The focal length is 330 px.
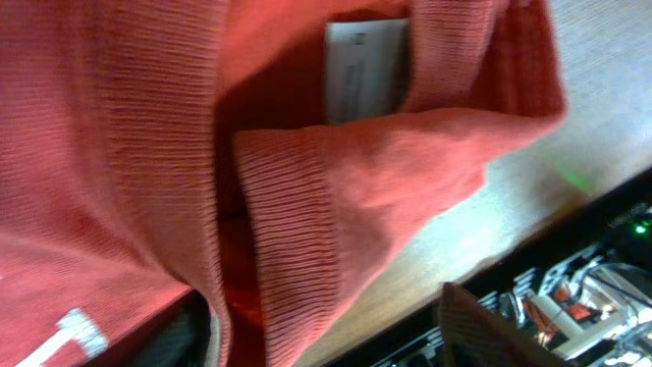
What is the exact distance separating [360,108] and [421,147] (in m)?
0.038

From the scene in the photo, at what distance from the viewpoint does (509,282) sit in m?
0.320

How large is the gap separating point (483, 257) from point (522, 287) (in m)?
0.069

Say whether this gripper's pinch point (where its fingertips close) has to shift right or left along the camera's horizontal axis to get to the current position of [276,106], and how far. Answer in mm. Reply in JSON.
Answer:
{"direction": "left", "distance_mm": 18}

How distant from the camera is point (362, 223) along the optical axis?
0.384 feet

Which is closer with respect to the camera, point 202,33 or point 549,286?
point 202,33

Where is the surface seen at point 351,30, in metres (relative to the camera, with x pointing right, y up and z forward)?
(0.009, 0.055, 0.118)

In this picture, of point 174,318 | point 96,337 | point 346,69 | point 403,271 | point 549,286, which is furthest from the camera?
point 549,286

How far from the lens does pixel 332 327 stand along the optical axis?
0.268 meters

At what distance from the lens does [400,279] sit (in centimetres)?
26.3

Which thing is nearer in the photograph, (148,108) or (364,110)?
(148,108)

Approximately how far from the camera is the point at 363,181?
111 mm

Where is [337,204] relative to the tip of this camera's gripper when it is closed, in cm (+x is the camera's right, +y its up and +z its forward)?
(0.4, 2.7, 1.3)

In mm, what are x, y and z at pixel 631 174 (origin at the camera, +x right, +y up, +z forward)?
(301, 10, 325)

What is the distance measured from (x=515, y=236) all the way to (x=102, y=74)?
1.068 feet

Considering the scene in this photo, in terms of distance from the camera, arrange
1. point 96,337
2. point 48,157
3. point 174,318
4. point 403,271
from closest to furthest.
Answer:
point 174,318, point 48,157, point 96,337, point 403,271

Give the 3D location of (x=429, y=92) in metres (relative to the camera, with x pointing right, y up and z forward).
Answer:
(0.041, 0.037, 0.131)

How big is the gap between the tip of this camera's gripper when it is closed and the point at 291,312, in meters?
0.019

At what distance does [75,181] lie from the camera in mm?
103

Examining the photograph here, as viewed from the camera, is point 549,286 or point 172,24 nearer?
point 172,24

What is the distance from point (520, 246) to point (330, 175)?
0.294m

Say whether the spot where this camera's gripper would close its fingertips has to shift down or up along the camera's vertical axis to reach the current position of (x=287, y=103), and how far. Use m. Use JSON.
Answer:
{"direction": "up", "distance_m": 0.065}

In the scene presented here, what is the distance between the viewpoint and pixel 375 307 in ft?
0.908

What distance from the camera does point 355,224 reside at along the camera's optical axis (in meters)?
0.115

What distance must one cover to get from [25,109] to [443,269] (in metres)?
0.283

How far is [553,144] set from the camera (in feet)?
0.747
